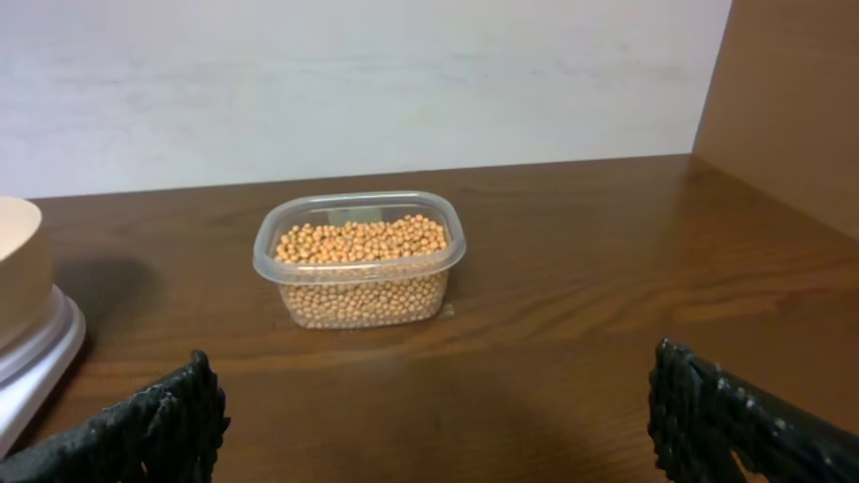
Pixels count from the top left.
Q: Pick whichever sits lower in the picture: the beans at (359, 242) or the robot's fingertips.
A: the robot's fingertips
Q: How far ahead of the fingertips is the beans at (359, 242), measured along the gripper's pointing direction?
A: 259 mm
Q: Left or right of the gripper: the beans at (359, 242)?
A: left
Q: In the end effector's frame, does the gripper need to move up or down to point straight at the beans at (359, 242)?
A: down
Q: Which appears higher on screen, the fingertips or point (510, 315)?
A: point (510, 315)
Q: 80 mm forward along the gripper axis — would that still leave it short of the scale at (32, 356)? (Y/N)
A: Y
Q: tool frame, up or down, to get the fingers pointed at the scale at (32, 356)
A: down
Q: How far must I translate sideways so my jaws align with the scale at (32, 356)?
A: 260 mm to the left
